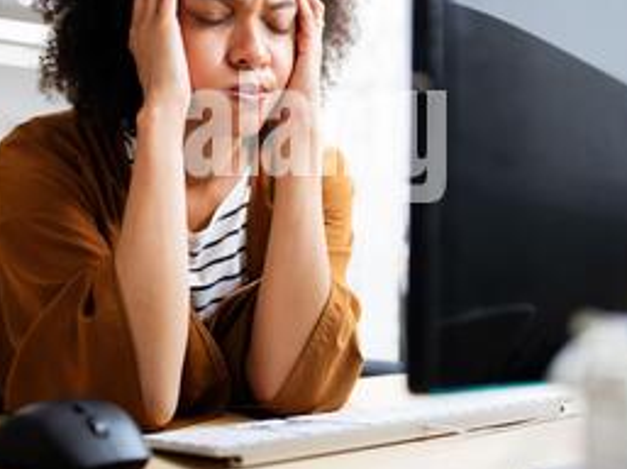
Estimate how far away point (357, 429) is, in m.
0.755
